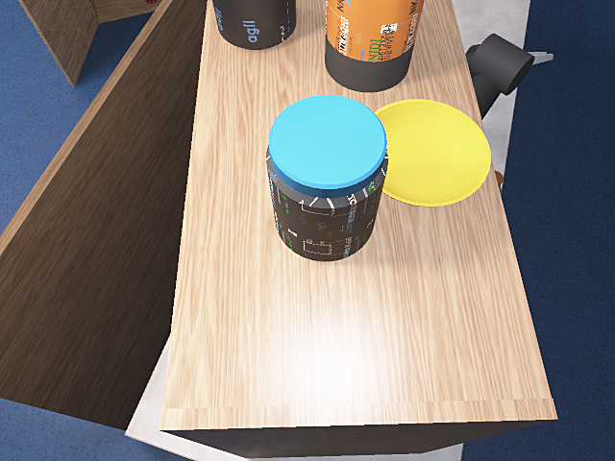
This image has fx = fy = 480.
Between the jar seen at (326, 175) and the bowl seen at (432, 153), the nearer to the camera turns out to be the jar.
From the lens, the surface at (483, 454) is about fifty-three inches away.
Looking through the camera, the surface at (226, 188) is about seventeen inches away.
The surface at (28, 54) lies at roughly eighty-three inches from the camera.
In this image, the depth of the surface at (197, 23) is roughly forty-three inches.
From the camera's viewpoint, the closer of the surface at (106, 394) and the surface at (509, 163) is the surface at (106, 394).
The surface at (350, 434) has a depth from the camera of sixteen inches.
